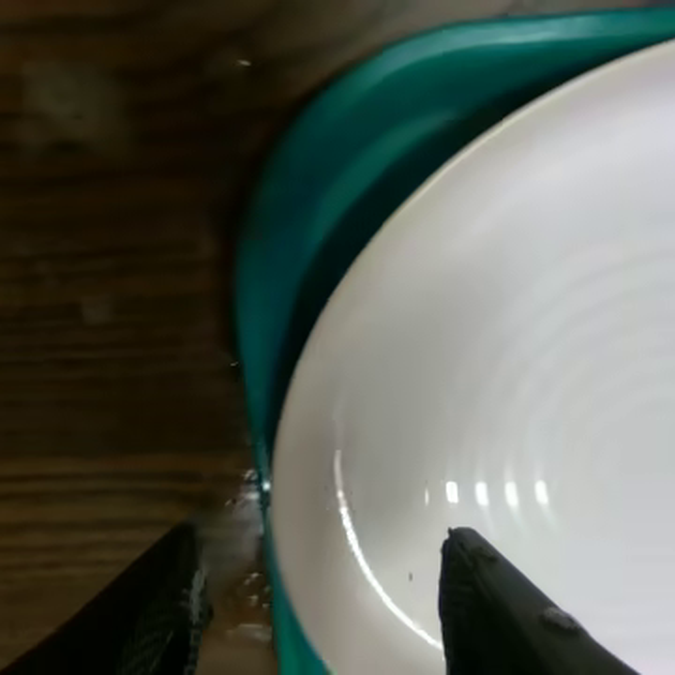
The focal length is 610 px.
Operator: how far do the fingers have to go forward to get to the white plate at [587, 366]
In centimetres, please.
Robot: The along-axis distance from the fingertips to the white plate at [587, 366] works out to 5.4 centimetres.
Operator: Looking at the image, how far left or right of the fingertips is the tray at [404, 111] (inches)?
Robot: Measured sideways from the fingers, the position of the tray at [404, 111] is 0.7 inches to the right.
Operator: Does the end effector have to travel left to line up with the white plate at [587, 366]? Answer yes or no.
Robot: No.
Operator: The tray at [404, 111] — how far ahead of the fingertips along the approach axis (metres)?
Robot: The forward distance from the fingertips along the tool axis to the tray at [404, 111] is 0.061 metres.
